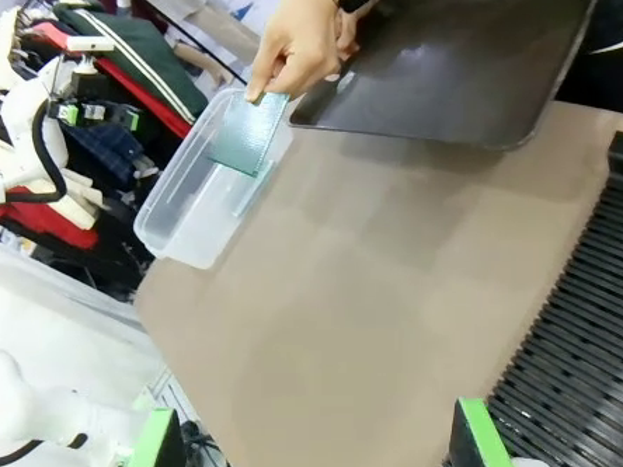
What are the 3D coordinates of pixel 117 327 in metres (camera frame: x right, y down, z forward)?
(-0.889, 0.420, 2.176)

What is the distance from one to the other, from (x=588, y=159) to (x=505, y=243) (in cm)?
12.9

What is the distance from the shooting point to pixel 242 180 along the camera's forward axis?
84.5 centimetres

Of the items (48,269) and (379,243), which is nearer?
(379,243)

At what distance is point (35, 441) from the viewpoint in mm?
855

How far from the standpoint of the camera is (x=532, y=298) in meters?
0.45

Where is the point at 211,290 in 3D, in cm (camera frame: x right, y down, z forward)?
(-17.0, 9.7, 84.6)

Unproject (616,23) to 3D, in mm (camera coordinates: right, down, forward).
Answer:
(421, -301, 575)

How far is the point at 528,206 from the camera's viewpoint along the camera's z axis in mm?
504

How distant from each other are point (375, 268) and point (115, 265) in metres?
1.97

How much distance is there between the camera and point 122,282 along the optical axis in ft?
7.98

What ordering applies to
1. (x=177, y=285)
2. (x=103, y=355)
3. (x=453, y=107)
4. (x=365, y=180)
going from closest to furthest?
(x=453, y=107) < (x=365, y=180) < (x=177, y=285) < (x=103, y=355)

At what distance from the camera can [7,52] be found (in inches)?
62.18

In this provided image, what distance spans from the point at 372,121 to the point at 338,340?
0.882 ft

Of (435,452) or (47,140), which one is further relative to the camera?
(47,140)

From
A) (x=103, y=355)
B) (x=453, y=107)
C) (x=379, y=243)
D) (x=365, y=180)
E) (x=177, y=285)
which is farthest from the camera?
(x=103, y=355)

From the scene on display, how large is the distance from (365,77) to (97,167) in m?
1.54

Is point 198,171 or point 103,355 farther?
point 103,355

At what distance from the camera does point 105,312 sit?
2.23 meters

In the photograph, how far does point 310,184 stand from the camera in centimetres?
79.6

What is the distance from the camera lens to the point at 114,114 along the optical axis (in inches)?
29.24

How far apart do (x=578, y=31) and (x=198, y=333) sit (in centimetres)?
69.6

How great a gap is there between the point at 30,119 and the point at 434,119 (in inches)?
25.19
